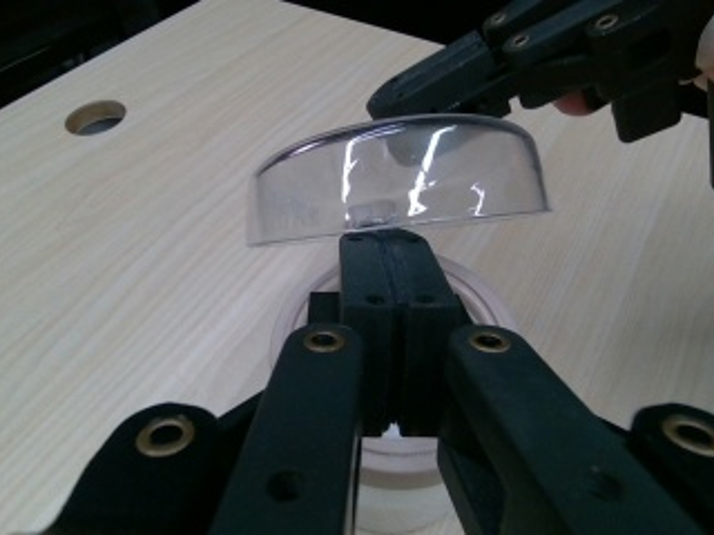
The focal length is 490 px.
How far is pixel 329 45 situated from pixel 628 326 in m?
0.358

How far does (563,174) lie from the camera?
340 mm

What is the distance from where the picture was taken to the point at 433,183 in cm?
11.1

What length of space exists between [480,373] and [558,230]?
0.872 ft

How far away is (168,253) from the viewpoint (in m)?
0.301

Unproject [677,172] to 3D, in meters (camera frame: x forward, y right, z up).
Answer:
(0.338, 0.221, 0.066)

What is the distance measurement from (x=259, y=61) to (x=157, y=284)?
0.848ft

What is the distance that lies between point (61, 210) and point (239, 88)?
0.180m

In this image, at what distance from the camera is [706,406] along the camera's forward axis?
0.234 meters

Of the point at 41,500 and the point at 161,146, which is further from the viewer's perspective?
the point at 161,146

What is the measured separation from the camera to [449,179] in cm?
11.2

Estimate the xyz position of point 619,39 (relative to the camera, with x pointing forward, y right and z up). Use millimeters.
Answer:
(150, 81, 70)

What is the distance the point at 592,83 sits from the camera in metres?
0.164

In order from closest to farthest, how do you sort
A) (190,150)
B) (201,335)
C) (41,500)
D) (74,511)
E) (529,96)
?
(74,511)
(529,96)
(41,500)
(201,335)
(190,150)

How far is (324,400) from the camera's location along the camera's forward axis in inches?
2.47

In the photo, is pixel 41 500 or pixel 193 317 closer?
pixel 41 500

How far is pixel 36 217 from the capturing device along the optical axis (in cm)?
32.4
